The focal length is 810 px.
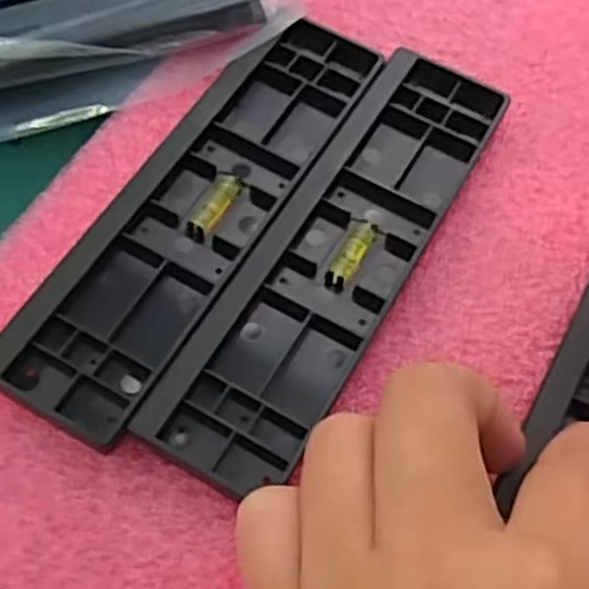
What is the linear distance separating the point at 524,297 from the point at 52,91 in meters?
0.167

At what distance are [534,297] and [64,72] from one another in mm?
168

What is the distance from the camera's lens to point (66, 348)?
215mm

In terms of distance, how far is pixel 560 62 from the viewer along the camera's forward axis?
0.294 metres

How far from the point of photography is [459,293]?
24.2 centimetres

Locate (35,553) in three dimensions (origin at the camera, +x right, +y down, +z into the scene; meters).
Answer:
(-0.063, 0.063, 0.194)

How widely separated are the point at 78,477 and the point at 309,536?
70mm

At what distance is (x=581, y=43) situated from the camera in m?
0.301

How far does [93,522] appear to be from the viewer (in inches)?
7.83

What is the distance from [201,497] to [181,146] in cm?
10.6

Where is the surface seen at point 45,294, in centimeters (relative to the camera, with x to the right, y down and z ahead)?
(-6.9, 0.0, 22.2)

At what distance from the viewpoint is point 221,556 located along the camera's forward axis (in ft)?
0.648

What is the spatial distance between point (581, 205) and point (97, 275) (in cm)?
15.3

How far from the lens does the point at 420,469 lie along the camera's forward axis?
154mm

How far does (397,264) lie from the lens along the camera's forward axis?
0.791ft

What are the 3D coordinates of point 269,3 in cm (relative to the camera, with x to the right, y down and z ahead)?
(-0.9, -9.9, 28.1)

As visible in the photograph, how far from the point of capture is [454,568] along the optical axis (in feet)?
0.450
